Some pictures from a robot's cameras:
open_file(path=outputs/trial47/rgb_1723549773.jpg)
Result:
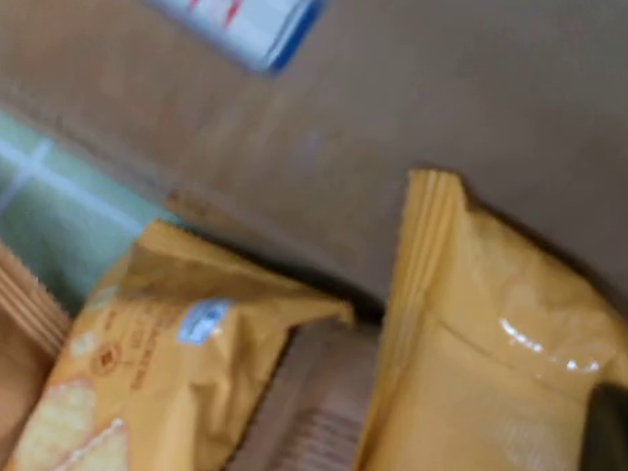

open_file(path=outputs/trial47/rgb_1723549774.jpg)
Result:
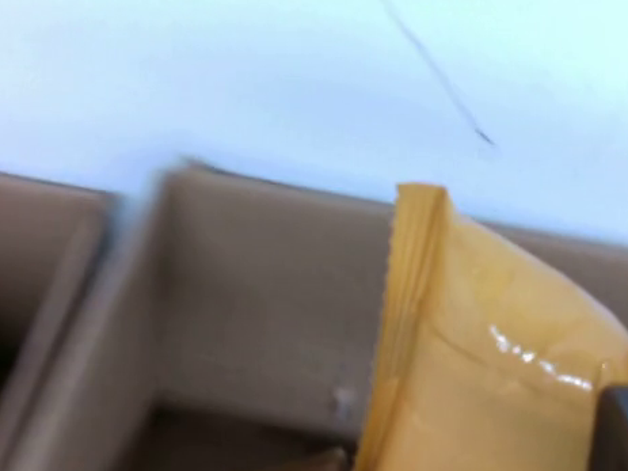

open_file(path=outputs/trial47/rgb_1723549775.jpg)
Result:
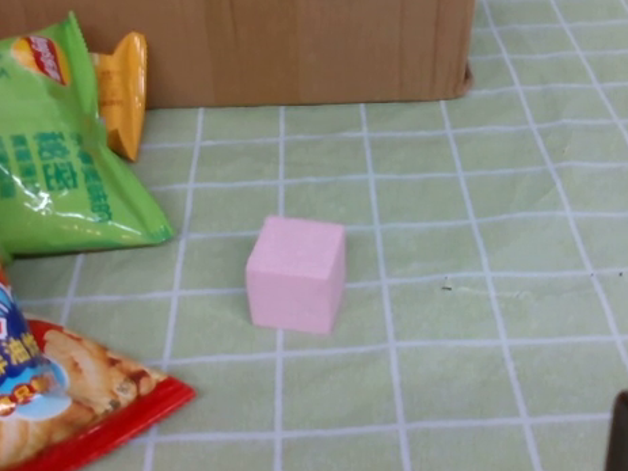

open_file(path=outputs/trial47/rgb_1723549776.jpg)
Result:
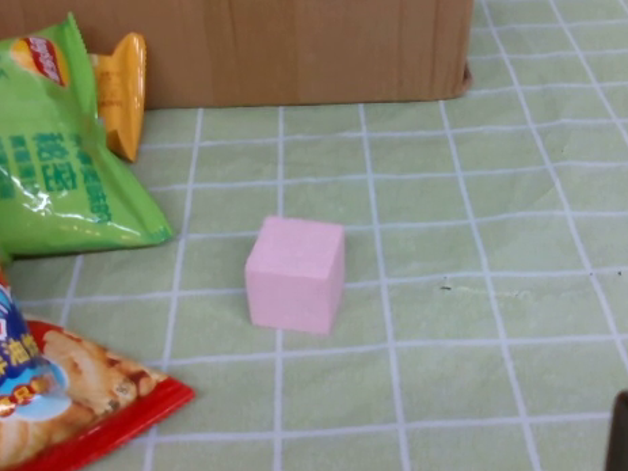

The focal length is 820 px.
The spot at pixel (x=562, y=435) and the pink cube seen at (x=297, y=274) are 0.125 m apart.
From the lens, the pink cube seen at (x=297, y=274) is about 0.348 m away.
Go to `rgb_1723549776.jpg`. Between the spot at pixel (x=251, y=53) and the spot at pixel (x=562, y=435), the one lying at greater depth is the spot at pixel (x=251, y=53).
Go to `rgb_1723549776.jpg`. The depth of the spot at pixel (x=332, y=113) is 0.503 m.
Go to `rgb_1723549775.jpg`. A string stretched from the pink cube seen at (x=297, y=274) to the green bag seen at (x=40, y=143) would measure 0.140 m.
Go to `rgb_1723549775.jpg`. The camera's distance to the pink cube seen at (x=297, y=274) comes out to 0.348 m.
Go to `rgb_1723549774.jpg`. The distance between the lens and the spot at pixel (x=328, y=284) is 0.364 m.
